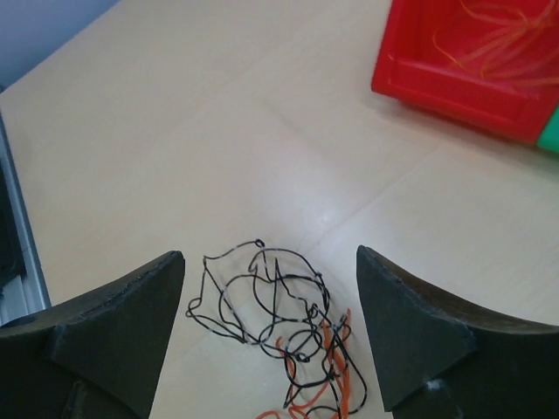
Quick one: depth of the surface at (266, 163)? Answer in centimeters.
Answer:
30.1cm
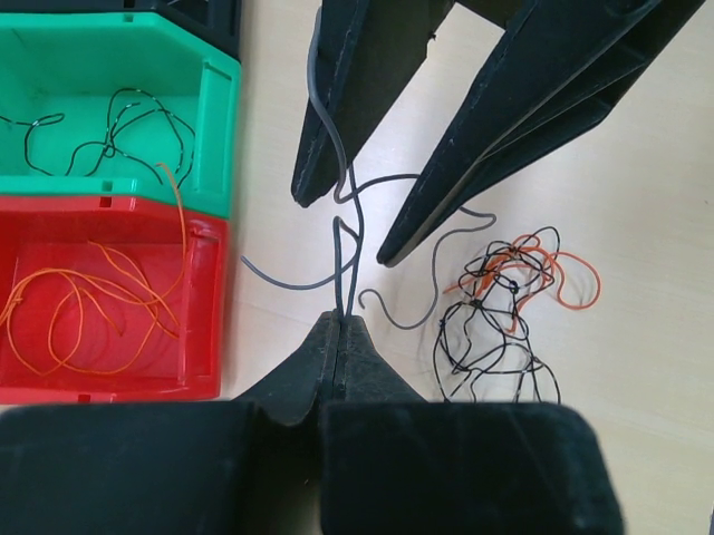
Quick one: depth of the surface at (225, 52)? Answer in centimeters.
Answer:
31.2cm
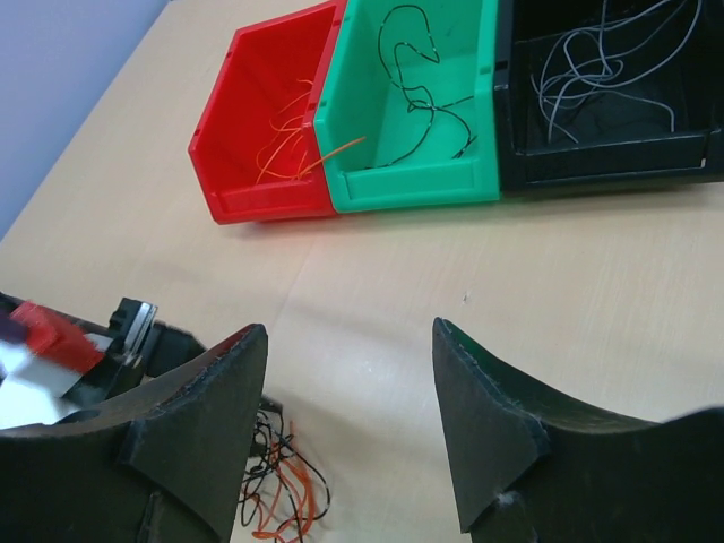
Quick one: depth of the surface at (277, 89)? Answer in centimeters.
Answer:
44.4cm
